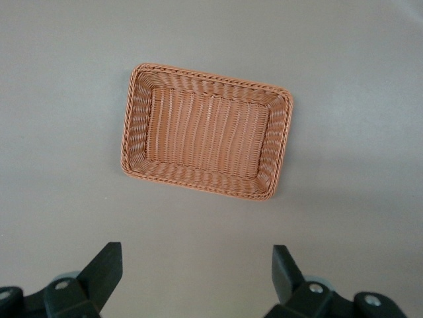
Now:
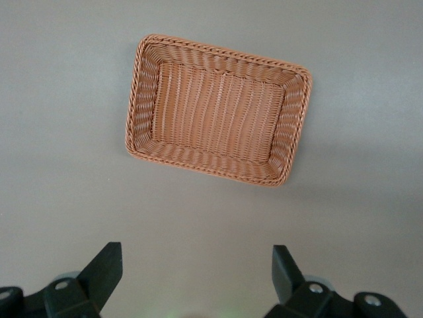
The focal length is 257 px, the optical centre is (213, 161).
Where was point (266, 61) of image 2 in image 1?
[249, 84]
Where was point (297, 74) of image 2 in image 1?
[278, 95]
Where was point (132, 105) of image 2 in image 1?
[127, 128]
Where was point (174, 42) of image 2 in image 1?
[164, 70]
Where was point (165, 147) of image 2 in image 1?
[159, 166]
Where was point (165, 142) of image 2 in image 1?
[159, 161]
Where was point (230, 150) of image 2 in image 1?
[221, 167]
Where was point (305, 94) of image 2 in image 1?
[287, 113]
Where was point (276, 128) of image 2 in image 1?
[263, 145]
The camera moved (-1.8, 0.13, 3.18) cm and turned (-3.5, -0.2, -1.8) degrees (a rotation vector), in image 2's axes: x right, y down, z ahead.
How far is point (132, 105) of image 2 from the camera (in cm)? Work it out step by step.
Same point in image 1: (127, 128)
Lens distortion: small
Corrected for the turn = (127, 128) rotated by (3.5, 0.2, 1.8) degrees = (128, 109)
Disparity in x = 128 - 132 = -4 px, too small to triangulate
Estimated depth: about 51.1 cm
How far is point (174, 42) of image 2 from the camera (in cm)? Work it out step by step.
Same point in image 1: (164, 70)
Lens distortion: small
Corrected for the turn = (164, 70) rotated by (3.5, 0.2, 1.8) degrees = (167, 50)
Disparity in y = 50 - 42 = 8 px, too small to triangulate
Estimated depth: about 49.0 cm
